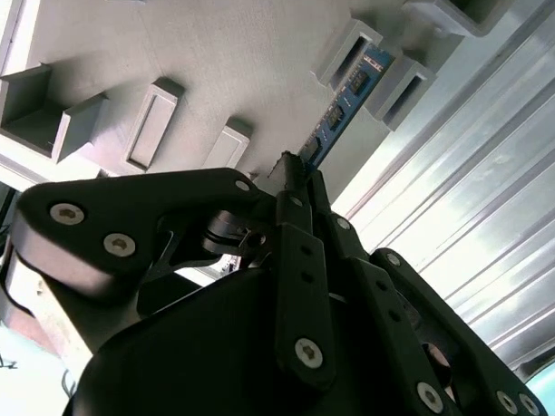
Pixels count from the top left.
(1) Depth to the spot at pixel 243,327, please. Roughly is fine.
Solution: Roughly 74mm
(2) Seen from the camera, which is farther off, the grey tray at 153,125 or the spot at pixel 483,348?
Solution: The grey tray at 153,125
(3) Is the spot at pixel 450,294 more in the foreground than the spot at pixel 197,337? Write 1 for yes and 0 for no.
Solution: 0
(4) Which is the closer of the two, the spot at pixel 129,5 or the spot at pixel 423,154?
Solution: The spot at pixel 129,5
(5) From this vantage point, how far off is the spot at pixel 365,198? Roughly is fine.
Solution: Roughly 254mm
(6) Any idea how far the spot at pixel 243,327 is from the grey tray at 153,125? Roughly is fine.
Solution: Roughly 171mm
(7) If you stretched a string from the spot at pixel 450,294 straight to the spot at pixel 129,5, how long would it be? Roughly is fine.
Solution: Roughly 306mm
